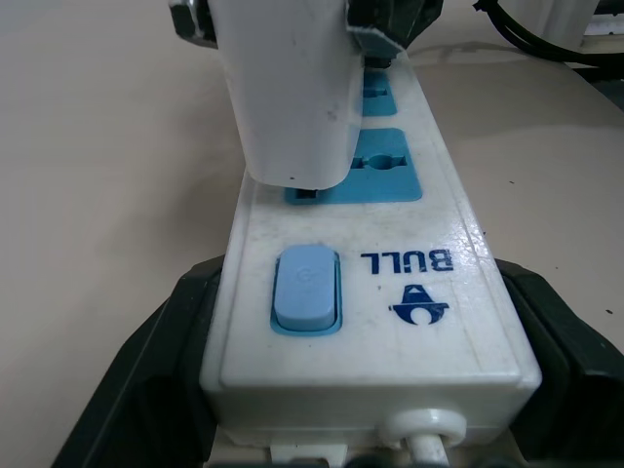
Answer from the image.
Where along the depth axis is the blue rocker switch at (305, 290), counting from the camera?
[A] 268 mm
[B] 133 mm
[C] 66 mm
C
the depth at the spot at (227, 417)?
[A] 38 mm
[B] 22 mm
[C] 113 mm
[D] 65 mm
D
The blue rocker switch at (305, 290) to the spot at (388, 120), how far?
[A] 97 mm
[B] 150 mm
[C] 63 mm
C
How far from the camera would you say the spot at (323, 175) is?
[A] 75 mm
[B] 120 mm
A
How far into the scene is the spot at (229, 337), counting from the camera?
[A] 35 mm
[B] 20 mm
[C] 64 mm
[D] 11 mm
C
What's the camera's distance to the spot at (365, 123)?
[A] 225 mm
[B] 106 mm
B
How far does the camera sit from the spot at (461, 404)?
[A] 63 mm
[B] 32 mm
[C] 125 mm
A
